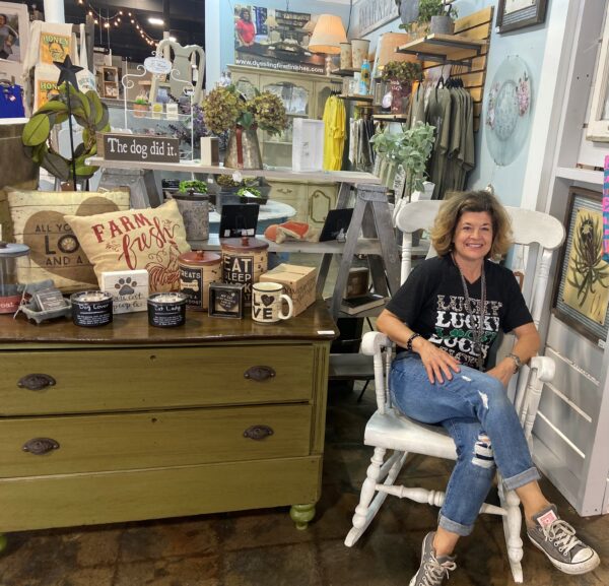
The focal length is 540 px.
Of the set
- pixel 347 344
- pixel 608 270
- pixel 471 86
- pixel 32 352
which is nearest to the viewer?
pixel 32 352

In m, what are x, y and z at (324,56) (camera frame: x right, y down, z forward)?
(0.28, -3.29, 7.45)

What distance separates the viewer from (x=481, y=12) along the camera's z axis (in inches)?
138

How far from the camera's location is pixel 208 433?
1.74 metres

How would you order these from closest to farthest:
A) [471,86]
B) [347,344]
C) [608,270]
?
[608,270]
[347,344]
[471,86]

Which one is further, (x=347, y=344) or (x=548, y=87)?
(x=347, y=344)

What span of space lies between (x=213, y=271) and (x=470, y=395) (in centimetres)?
93

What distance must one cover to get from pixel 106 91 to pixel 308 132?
5.65 m

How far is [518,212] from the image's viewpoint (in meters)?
1.98

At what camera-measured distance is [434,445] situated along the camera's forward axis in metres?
1.64

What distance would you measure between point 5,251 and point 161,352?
569 millimetres

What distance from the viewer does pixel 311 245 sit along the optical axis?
233 centimetres

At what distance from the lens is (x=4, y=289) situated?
1710 millimetres

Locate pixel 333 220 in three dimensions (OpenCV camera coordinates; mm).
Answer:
(128, -319, 2375)

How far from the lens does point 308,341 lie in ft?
5.65

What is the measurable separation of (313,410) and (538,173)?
4.63 feet

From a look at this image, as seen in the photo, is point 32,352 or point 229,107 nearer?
point 32,352

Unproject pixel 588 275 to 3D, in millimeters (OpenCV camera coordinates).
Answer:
(1139, -69, 2150)

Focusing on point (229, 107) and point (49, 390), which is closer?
point (49, 390)

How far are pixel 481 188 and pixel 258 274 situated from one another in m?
2.20

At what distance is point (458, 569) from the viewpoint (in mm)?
1774

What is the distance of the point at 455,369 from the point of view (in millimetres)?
1690

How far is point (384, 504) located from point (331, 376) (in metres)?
0.60
